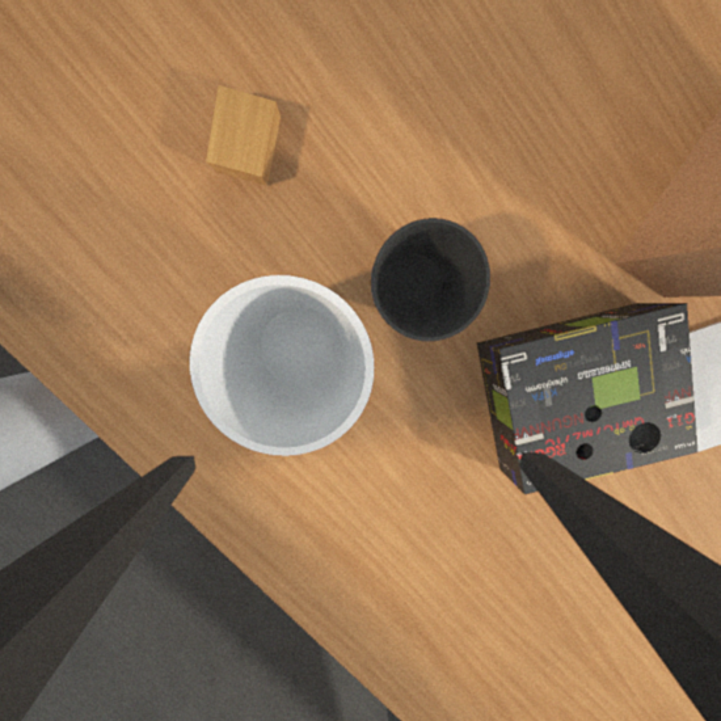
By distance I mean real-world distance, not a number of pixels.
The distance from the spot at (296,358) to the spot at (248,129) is 5 inches.
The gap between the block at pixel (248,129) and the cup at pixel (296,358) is 3 inches.
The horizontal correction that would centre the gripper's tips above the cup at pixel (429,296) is 3 inches.
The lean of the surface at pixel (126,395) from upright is 90 degrees.
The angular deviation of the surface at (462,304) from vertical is 11 degrees.
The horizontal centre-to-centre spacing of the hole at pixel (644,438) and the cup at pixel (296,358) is 9 inches.
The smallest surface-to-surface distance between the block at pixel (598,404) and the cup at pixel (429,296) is 1 inch.
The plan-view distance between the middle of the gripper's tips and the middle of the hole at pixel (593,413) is 6 inches.
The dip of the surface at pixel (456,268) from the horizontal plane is 74 degrees.
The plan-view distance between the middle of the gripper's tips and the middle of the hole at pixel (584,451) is 6 inches.
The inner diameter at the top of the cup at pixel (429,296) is 2 inches.
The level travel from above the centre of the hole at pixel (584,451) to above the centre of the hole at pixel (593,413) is 1 inch.
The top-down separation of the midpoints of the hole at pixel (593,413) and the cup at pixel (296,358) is 7 inches.
